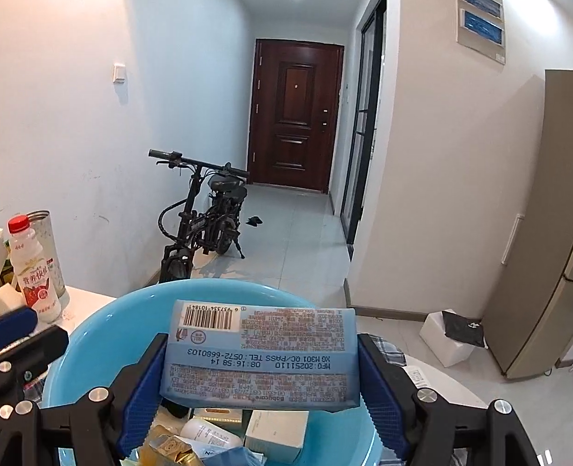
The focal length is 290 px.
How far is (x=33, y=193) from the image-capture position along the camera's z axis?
2.202ft

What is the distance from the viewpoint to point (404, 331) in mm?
1543

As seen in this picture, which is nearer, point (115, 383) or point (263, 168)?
point (115, 383)

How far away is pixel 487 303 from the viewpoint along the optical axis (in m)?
1.50

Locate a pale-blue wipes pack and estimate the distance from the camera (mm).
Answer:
(263, 352), 97 mm

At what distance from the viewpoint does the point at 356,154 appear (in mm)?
2654

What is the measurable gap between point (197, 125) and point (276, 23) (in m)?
2.36

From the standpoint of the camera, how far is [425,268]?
1483 millimetres

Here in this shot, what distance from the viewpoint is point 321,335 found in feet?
0.34

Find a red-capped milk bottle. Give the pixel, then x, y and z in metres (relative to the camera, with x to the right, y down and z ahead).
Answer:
(33, 282), at (-0.405, 0.069, 0.317)

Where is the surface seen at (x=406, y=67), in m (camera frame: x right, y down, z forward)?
(0.581, -0.796, 1.106)

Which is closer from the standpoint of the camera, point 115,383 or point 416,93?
point 115,383

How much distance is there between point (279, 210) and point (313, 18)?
2593 millimetres

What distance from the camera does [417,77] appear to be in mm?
1117

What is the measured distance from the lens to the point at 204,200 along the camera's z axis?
2.31 m

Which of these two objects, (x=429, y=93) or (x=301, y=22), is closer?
(x=429, y=93)

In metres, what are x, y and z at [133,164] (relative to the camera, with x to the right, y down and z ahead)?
(-0.779, -0.374, 1.290)

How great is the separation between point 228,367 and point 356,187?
249.3 centimetres

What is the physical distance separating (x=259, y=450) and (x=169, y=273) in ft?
3.86
